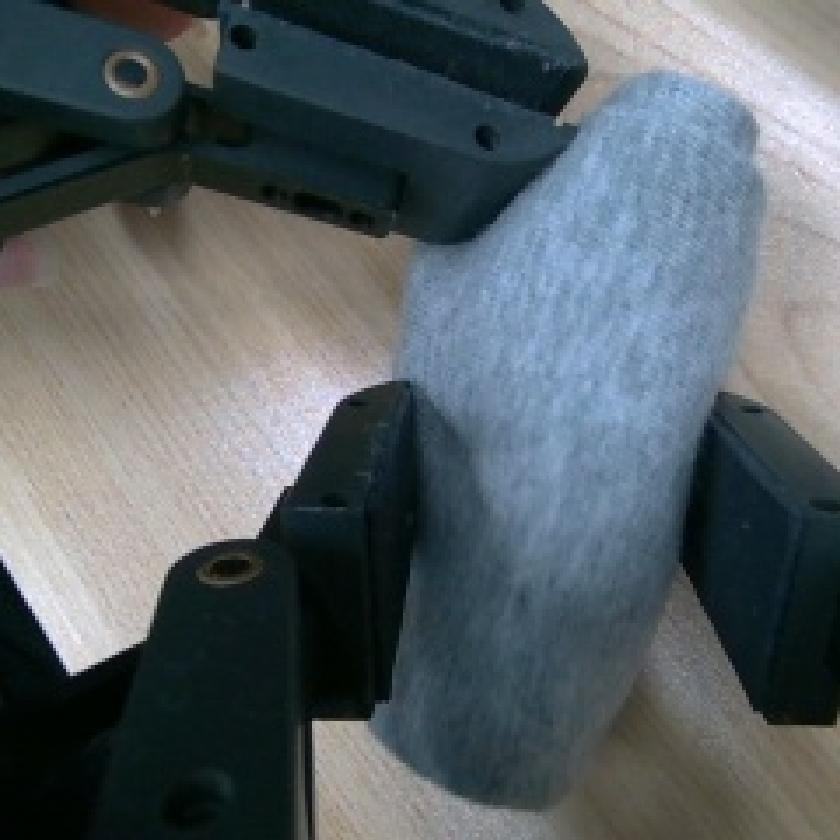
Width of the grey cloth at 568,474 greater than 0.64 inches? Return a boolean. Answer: True
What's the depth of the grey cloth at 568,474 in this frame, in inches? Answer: 3.0 inches
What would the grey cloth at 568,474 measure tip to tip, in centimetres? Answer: 7.8 centimetres
